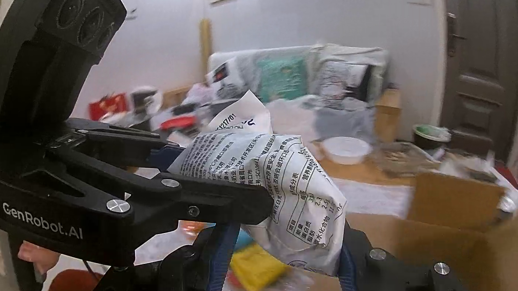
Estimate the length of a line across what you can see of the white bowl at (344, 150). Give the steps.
Real size: about 13.8 cm
Edge pixels: (324, 150), (371, 150)
Size in pixels = 371 - 324 = 47 px
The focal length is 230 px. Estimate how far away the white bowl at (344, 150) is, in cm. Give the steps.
Distance = focal length * real size / size in pixels = 230 * 13.8 / 47 = 67.5 cm
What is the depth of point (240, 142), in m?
0.11
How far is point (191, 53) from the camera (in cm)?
221.8
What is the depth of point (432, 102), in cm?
147.9
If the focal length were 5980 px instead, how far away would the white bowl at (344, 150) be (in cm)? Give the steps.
Distance = focal length * real size / size in pixels = 5980 * 13.8 / 47 = 1755.8 cm
